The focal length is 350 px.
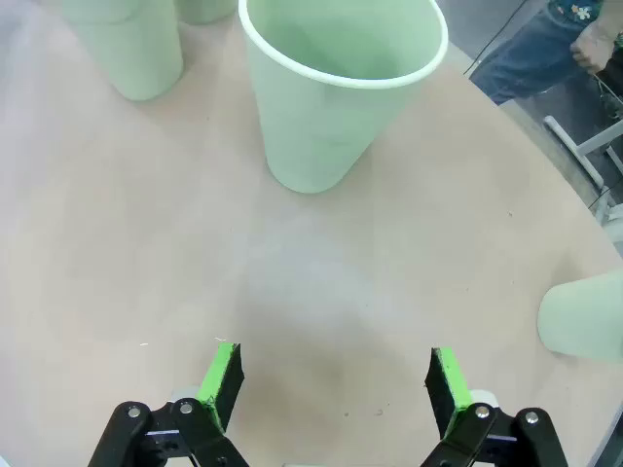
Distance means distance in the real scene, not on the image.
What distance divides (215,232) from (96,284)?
109mm

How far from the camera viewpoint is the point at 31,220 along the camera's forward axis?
0.259 m

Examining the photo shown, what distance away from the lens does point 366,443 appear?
22.5 cm

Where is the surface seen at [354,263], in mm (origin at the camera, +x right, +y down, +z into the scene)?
(35, 13, 247)

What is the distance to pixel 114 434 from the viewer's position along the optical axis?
0.075 meters

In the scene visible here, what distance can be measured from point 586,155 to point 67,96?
178.7cm

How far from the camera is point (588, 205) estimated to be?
1.163 metres

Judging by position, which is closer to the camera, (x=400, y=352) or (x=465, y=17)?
(x=400, y=352)

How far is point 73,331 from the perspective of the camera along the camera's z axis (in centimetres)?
24.2

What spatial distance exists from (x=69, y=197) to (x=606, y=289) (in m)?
0.415

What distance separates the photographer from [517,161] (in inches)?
10.06

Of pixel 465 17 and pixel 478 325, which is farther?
pixel 465 17

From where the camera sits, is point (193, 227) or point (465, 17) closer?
point (193, 227)

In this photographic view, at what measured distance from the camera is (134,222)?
256mm

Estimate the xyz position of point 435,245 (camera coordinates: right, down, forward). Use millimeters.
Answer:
(95, 1, 247)

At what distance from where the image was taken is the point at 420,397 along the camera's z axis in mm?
230

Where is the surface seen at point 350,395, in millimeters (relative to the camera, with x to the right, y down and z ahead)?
(32, 105, 232)

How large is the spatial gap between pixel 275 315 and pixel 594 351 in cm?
22.9

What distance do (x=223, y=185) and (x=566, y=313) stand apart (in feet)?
0.887

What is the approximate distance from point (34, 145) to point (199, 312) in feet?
0.812

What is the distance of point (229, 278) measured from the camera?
0.247 m
